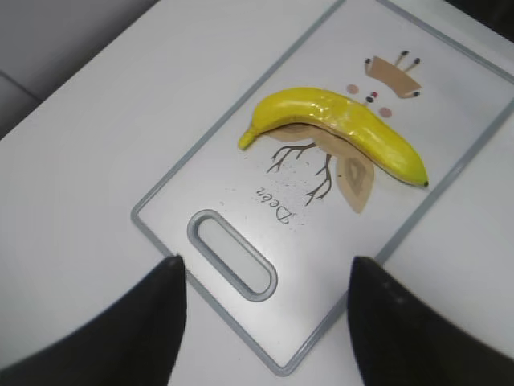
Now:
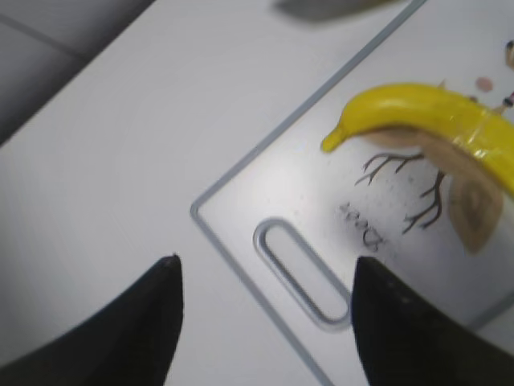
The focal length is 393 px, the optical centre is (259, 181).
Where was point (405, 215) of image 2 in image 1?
[306, 191]
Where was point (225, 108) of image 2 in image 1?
[158, 128]
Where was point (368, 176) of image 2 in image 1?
[276, 165]
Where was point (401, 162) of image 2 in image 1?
[299, 150]
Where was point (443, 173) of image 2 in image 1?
[330, 155]
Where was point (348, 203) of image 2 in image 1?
[262, 188]
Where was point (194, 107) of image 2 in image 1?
[132, 130]
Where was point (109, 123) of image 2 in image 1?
[57, 151]
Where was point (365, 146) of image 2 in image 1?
[272, 142]
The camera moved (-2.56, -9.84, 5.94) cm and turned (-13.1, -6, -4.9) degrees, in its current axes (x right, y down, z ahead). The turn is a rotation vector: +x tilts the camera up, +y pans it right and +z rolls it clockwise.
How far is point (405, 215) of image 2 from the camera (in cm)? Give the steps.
Same point in image 1: (306, 191)
Lens distortion: small
Corrected for the turn = (306, 191) rotated by (13.1, 6, 4.9) degrees = (353, 105)
Parallax in y = 105 - 215 = -110 px
Pixels from centre = 105 - 181 = -76 px
Depth = (focal length * move down - pixels from centre * move ahead) / parallax = (393 * (-9.84) - (-76) * 5.94) / (-110) = (-3867.12 - (-451.44)) / (-110) = -3415.68 / (-110) = 31.1 cm
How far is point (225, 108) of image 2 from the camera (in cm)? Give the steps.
Same point in image 1: (158, 128)
Lens distortion: small
Corrected for the turn = (158, 128) rotated by (13.1, 6, 4.9) degrees = (205, 27)
Parallax in y = 27 - 108 = -81 px
Pixels from centre = 27 - 181 = -154 px
Depth = (focal length * move down - pixels from centre * move ahead) / parallax = (393 * (-9.84) - (-154) * 5.94) / (-81) = (-3867.12 - (-914.76)) / (-81) = -2952.36 / (-81) = 36.4 cm
